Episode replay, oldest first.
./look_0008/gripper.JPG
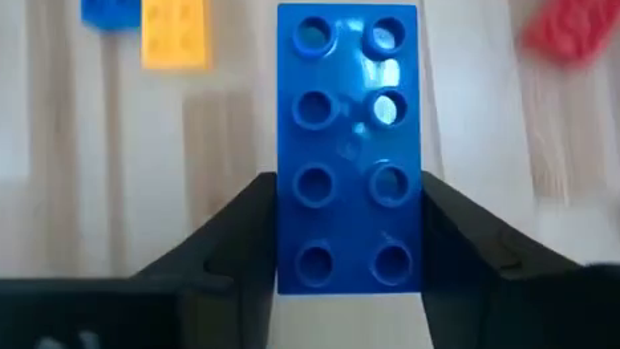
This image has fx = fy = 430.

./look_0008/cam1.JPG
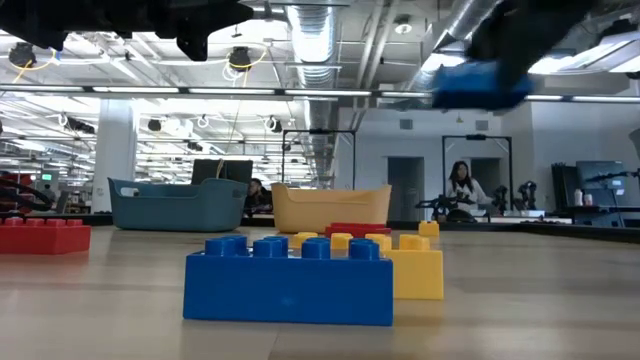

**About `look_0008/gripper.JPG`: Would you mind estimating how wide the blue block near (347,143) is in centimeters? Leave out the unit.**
3.0

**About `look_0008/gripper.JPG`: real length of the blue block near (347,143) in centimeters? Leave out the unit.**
6.1

